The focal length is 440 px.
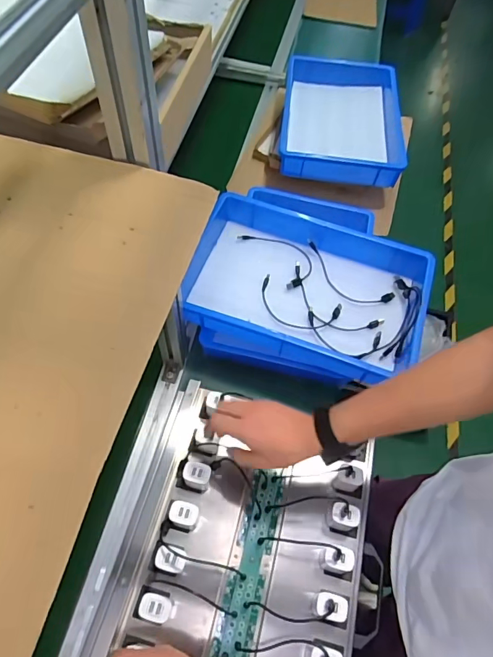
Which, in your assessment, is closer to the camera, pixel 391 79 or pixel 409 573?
pixel 409 573

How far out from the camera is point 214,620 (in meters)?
0.62

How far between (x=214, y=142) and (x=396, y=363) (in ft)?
3.64

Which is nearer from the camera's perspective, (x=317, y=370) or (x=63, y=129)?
(x=63, y=129)

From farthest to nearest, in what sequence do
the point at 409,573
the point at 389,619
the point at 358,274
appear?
1. the point at 358,274
2. the point at 389,619
3. the point at 409,573

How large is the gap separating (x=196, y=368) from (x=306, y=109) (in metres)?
0.82

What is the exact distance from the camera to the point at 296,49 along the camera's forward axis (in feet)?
5.08

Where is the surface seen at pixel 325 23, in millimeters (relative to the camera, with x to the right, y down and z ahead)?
(287, -1113, 1617)

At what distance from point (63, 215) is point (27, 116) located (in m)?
0.13

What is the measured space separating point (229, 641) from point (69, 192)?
0.60 m

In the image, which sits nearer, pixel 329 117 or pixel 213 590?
pixel 213 590

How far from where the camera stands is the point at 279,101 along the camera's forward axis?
1361mm

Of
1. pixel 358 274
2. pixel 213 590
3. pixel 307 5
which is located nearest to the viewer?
pixel 213 590

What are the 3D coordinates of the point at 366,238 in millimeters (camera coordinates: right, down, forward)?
(236, -178, 870)

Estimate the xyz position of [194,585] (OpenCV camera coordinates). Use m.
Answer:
(-0.075, 0.371, 0.641)

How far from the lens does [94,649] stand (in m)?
0.60

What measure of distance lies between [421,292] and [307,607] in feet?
1.86

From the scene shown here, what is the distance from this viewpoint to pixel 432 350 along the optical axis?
4.745 feet

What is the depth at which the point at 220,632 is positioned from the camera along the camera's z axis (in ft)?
2.01

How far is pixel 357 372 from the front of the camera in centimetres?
74.5

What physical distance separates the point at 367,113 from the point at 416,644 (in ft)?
4.07

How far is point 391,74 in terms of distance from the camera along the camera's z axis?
1.21m

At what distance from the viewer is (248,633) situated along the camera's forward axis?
611 mm
